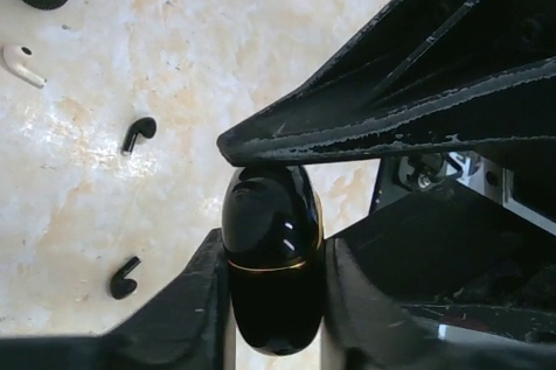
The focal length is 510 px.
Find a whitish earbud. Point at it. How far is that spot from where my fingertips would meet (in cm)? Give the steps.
Where the fingertips would meet: at (277, 249), depth ≈ 14.9 cm
Whitish earbud: at (16, 54), depth ≈ 31.7 cm
Ahead = object depth − fingertip depth = 31.7 − 14.9 = 16.8 cm
Right of the fingertips ≈ -16.5 cm
Down from the fingertips ≈ -10.1 cm
Total distance = √(ahead² + right² + down²) = √(16.8² + (-16.5)² + (-10.1)²) = 25.6 cm
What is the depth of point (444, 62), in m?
0.13
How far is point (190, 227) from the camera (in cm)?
37.8
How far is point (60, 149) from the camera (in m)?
0.33
